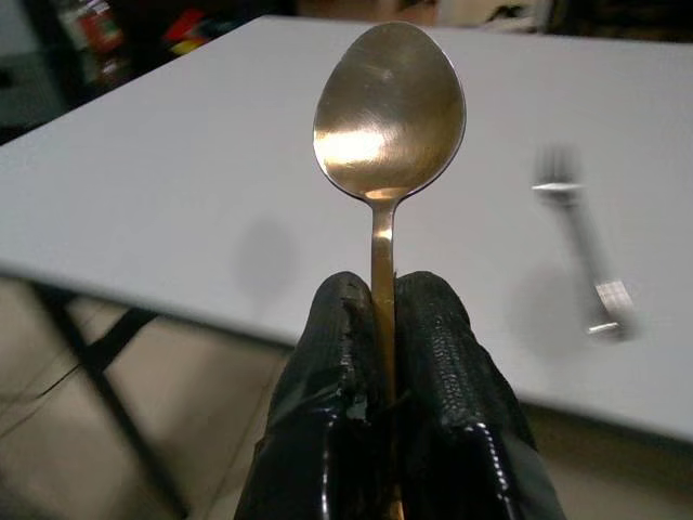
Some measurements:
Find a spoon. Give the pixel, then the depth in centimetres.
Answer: (388, 120), 12.1 cm
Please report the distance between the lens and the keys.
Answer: No keys in view
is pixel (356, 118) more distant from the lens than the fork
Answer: No
